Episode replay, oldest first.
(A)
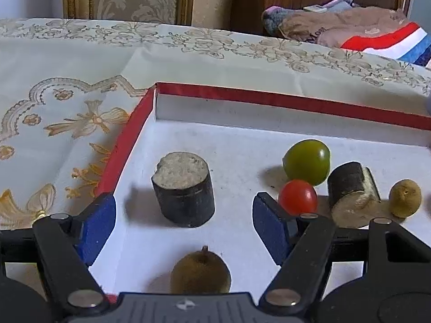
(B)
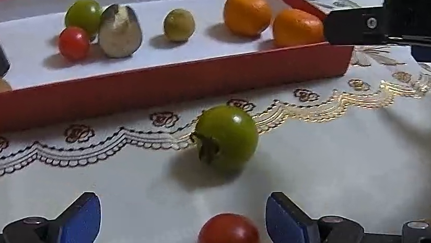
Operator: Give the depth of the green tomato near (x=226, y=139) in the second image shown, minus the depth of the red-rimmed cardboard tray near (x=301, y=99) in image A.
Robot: -0.089 metres
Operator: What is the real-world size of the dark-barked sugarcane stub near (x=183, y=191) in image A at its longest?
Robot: 0.047 metres
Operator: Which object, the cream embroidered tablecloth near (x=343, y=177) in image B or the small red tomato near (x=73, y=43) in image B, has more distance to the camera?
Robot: the small red tomato
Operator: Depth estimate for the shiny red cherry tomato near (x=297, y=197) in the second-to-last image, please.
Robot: 0.198 metres
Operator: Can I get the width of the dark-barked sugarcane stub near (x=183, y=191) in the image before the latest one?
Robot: 0.032 metres
